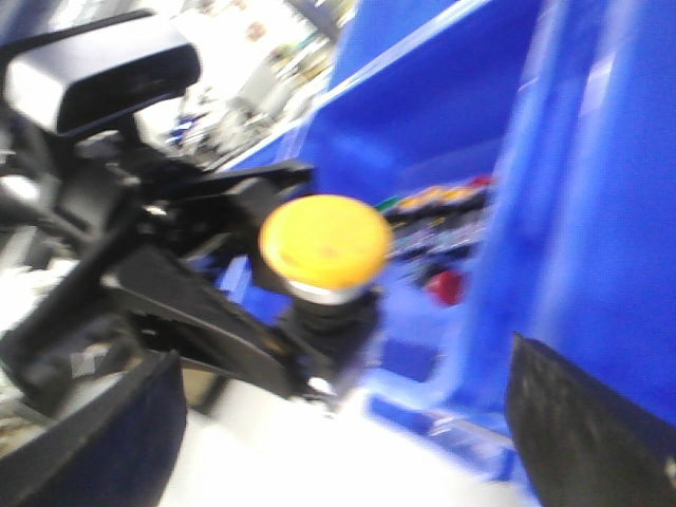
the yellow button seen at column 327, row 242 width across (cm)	4
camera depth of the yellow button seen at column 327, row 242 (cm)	16
